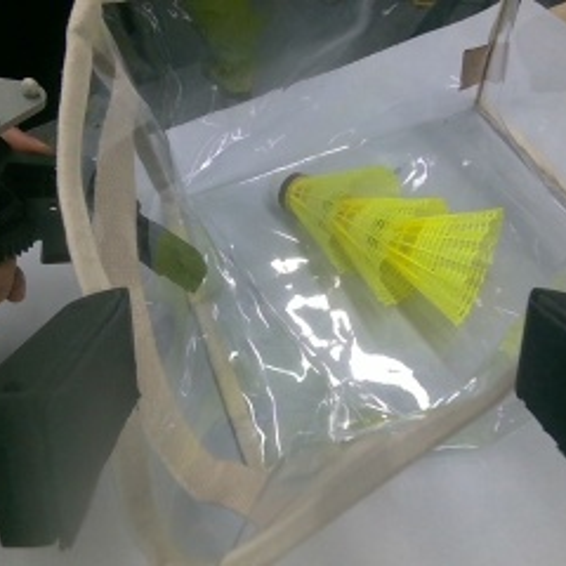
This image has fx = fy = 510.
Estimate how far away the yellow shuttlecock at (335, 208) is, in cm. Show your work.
Actual size: about 5.7 cm
Edge pixels: (309, 231), (382, 168)
Apparent size = sqrt((382 - 309)^2 + (231 - 168)^2) = 96 px
Depth = focal length * actual size / apparent size = 510 * 5.7 / 96 = 30.3 cm
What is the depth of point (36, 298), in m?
0.33
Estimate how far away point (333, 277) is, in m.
0.32
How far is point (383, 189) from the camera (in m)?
0.29
